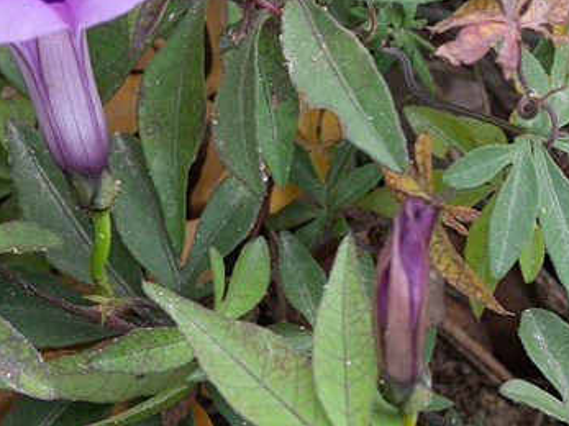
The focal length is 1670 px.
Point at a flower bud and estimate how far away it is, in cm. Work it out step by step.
Pixel: (404, 302)
Edges: (400, 407), (410, 197)
Apparent size = √((410 − 400)² + (407 − 197)²) = 210 px
True size ≈ 3.1 cm
Depth = focal length × true size ÷ apparent size = 1670 × 3.1 ÷ 210 = 24.7 cm
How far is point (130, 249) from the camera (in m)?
0.30
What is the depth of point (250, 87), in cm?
28.2
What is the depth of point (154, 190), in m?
0.30
